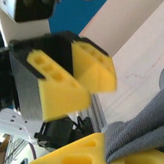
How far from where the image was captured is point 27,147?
0.892 m

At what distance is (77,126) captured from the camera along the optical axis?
609mm

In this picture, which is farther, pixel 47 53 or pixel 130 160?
pixel 47 53

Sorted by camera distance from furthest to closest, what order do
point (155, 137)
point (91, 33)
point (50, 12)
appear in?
point (91, 33), point (50, 12), point (155, 137)

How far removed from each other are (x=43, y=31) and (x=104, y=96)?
43.9cm

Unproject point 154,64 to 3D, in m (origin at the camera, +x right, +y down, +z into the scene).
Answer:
(0.187, -0.046, 0.508)

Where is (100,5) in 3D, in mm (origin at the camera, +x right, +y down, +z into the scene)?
(61, -254, 662)

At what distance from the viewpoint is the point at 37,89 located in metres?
0.153

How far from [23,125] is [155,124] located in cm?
44.2

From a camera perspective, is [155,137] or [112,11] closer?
[155,137]

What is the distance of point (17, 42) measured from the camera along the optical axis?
18.5 centimetres

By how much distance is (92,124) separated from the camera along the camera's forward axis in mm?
600

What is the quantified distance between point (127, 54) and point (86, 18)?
0.615 feet

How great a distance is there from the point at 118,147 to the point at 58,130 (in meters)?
0.425

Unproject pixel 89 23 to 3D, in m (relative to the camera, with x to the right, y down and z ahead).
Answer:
(0.026, -0.201, 0.688)

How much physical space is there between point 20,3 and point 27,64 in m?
0.055

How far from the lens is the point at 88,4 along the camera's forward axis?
0.656 meters

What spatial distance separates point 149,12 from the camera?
686 millimetres

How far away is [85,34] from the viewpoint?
2.319 feet

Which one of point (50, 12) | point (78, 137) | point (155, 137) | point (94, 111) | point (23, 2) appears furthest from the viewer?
point (94, 111)

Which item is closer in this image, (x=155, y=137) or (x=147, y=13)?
(x=155, y=137)

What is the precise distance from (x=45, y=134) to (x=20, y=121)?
6.4 cm

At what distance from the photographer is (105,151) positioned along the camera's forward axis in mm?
73
